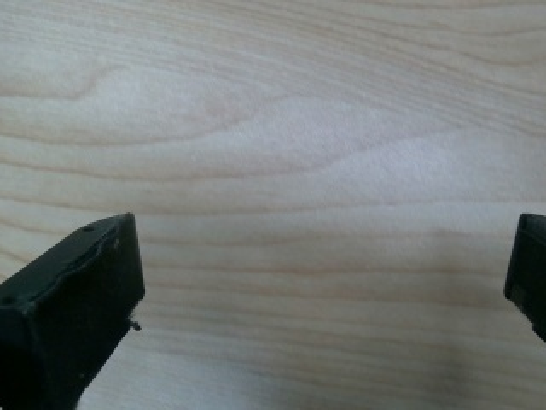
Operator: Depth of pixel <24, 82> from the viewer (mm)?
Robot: Around 122 mm.
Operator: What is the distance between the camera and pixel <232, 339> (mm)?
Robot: Around 113 mm.
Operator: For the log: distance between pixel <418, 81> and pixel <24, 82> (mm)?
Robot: Around 125 mm.
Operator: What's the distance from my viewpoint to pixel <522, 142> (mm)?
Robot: Around 109 mm.
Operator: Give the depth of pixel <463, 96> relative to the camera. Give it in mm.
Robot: Around 111 mm.
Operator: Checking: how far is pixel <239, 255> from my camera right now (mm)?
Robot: Around 114 mm.
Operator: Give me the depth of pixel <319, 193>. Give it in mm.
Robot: Around 113 mm.
